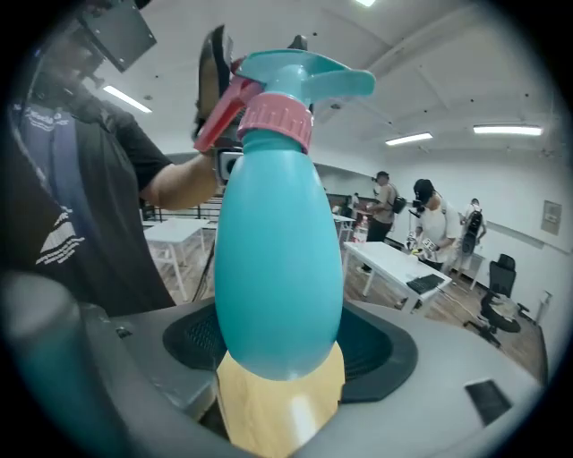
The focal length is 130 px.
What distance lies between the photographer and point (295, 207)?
79 mm

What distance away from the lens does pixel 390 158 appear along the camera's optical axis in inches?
167.06

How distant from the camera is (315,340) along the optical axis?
0.093m

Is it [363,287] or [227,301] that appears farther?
[363,287]

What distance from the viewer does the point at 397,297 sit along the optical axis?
161.6 centimetres

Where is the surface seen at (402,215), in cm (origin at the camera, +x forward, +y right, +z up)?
(412.7, 445.2, 51.6)

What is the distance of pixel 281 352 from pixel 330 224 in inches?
3.87

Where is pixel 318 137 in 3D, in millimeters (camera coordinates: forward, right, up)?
(3753, 1087, 2911)

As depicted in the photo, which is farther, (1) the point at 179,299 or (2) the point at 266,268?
(1) the point at 179,299

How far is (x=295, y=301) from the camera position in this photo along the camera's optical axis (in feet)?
0.316

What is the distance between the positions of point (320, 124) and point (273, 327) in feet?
16.420

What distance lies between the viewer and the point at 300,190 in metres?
0.080

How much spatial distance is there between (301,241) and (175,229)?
1817mm

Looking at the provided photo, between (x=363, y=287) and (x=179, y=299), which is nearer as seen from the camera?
(x=179, y=299)

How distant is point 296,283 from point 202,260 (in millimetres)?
2673

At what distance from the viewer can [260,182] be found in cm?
8.2

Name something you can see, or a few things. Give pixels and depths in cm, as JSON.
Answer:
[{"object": "teal spray bottle", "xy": [277, 259], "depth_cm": 9.6}]

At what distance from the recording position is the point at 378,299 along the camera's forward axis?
63.90 inches
